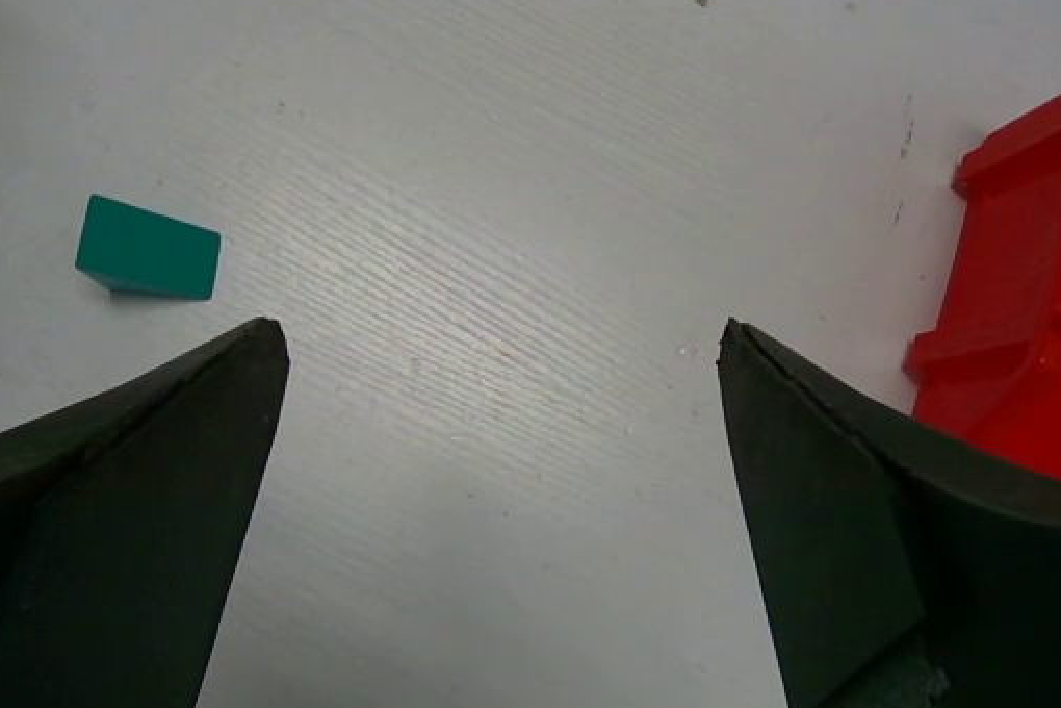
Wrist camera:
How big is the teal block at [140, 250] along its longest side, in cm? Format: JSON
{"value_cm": 4.7}
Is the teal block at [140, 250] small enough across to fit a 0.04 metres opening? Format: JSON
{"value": true}
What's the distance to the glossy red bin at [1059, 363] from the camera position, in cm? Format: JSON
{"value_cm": 25.9}
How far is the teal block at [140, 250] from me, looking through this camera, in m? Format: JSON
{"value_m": 0.272}
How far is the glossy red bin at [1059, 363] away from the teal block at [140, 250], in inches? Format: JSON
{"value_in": 12.0}
